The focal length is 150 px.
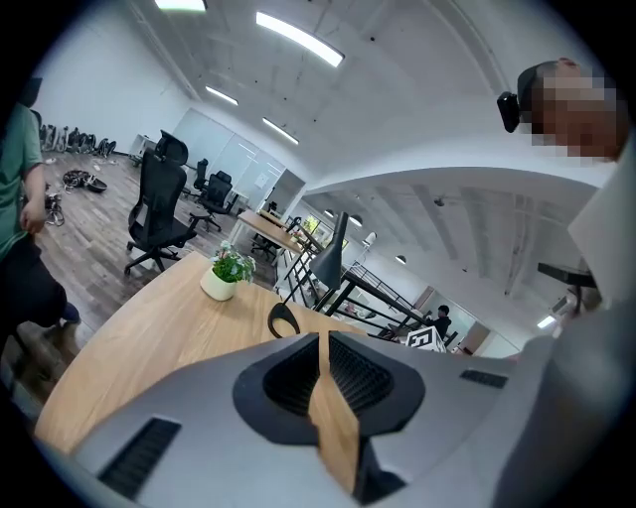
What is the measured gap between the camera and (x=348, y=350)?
0.082m

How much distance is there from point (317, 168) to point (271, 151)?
163.7cm

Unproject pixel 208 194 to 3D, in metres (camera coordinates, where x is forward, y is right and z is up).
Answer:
(2.446, -2.197, 1.189)

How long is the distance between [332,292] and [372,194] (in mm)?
4274

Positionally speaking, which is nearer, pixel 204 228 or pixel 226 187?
pixel 204 228

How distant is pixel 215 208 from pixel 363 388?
3.193m

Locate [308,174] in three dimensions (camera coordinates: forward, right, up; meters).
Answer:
(4.776, -0.378, 2.789)

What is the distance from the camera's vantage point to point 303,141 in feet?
13.888

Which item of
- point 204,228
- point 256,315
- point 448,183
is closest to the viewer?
point 256,315

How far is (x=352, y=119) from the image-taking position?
8.580ft

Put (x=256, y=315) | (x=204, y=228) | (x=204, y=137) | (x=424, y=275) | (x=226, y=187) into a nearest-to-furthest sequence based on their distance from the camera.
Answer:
(x=256, y=315) < (x=204, y=228) < (x=226, y=187) < (x=204, y=137) < (x=424, y=275)

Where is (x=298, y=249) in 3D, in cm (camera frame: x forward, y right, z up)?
(219.0, -30.9, 8.0)

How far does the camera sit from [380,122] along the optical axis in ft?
7.382

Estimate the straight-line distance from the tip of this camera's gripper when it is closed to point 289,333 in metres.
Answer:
0.535

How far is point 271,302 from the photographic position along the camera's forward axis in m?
0.673

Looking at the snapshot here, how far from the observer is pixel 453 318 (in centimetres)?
433.0

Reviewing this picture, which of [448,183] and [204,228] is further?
[204,228]

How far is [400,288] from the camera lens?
617.6 cm

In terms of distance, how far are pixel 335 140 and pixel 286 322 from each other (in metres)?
4.843

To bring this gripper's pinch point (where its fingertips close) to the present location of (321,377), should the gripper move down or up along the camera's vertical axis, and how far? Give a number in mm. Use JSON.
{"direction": "down", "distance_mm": 375}

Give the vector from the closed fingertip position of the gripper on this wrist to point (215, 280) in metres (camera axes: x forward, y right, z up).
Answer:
(0.335, -0.361, -0.033)

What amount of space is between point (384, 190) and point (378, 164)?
242.9 cm

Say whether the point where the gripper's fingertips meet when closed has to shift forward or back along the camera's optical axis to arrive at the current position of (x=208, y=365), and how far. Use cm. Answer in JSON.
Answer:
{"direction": "back", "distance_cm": 5.6}

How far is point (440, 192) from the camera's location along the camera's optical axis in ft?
8.071

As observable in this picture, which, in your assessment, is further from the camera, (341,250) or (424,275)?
(424,275)

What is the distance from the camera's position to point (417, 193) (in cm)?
305.2

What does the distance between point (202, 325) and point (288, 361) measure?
0.436m
